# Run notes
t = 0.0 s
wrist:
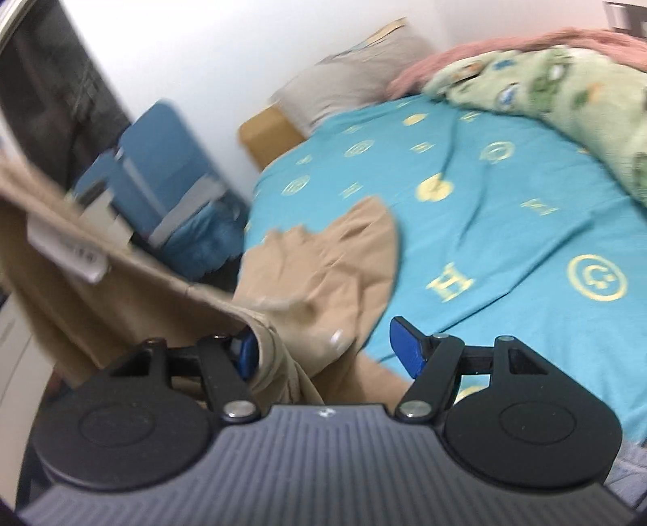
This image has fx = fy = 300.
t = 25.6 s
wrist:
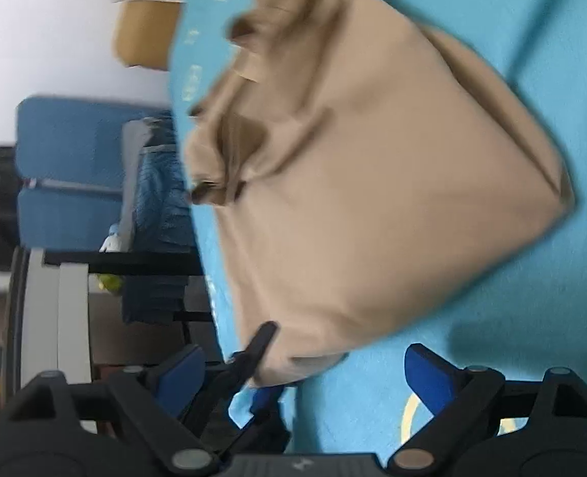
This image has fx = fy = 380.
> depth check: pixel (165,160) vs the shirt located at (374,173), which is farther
pixel (165,160)
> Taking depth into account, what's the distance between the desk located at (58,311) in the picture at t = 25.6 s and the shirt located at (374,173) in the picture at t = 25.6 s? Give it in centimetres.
about 81 centimeters
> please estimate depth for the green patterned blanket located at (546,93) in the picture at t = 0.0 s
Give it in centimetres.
about 42 centimeters
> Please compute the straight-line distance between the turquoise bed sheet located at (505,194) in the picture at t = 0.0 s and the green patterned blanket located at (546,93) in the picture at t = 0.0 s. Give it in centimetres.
about 26 centimeters
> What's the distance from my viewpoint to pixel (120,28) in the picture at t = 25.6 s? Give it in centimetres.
about 98 centimeters
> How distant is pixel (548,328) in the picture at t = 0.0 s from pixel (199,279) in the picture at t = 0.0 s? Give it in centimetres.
about 126 centimeters
